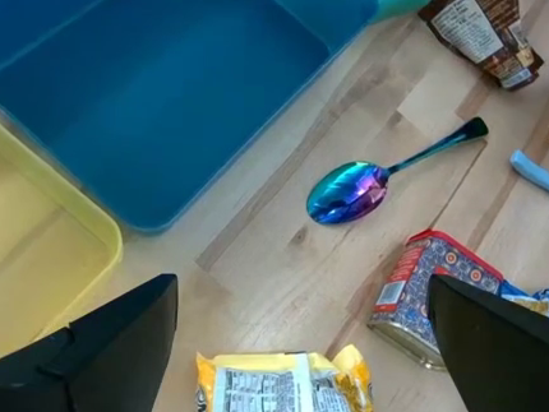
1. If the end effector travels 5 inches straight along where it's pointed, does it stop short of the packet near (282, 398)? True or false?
false
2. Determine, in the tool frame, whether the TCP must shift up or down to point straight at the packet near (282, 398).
down
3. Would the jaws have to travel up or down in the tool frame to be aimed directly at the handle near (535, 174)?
down
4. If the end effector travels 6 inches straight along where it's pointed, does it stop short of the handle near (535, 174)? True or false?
true
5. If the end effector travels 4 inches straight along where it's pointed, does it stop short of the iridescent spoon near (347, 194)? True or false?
true
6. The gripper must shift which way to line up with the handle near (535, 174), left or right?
right
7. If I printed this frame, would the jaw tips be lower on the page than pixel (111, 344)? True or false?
false
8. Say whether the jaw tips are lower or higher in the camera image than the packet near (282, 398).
higher
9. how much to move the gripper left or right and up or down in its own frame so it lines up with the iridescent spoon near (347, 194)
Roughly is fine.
0.05 metres right, 0.04 metres down
